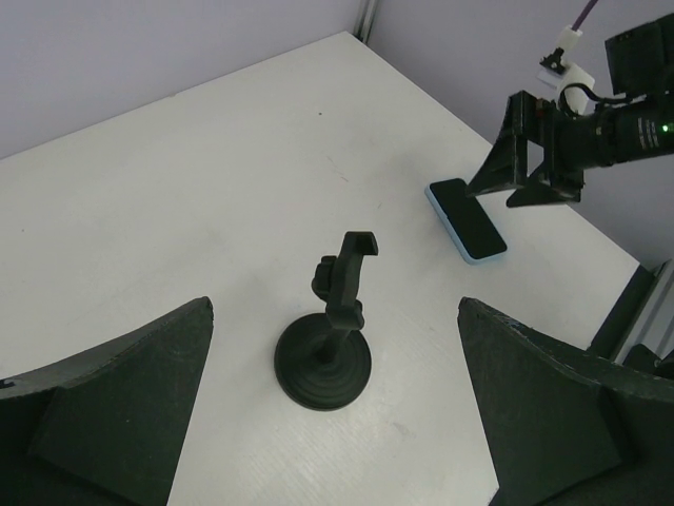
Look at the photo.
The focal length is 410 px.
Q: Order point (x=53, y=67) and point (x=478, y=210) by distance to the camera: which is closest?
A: Point (x=53, y=67)
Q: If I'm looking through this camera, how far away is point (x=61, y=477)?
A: About 0.070 meters
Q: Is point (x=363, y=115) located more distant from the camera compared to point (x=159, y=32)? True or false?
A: True
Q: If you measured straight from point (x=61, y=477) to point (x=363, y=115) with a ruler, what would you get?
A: About 0.711 meters
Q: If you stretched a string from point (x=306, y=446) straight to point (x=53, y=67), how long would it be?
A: About 0.538 meters
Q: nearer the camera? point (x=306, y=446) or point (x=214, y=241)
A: Point (x=306, y=446)
